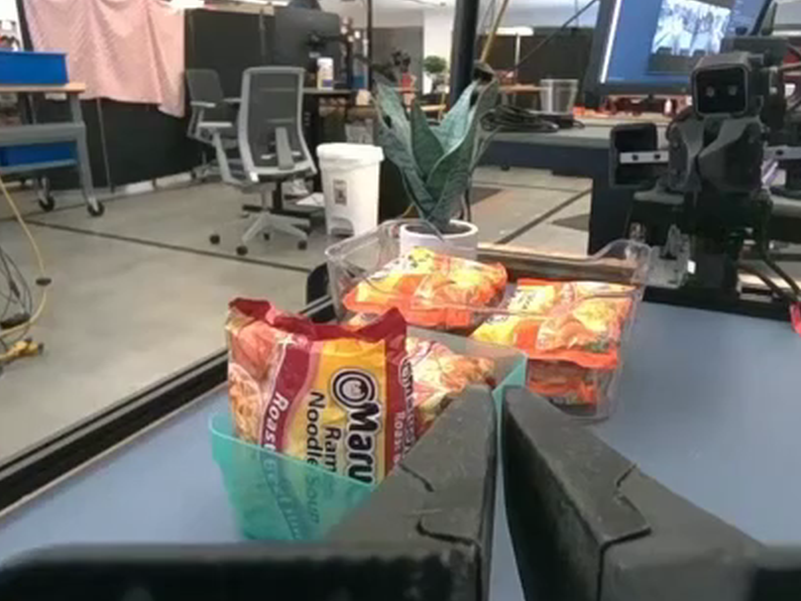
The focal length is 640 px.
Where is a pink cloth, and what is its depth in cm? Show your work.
Position in the image: (114, 28)
Edge pixels: (33, 40), (182, 57)
Size in the image = √((182 − 33)² + (57 − 40)²) = 150 px
True size ≈ 114.5 cm
Distance from the camera = focal length × true size / size in the image = 640 × 114.5 / 150 = 488.5 cm
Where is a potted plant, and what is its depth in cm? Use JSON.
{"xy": [431, 151], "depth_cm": 71.4}
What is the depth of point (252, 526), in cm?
34.7
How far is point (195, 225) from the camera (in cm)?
461.9
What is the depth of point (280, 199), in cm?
457.0
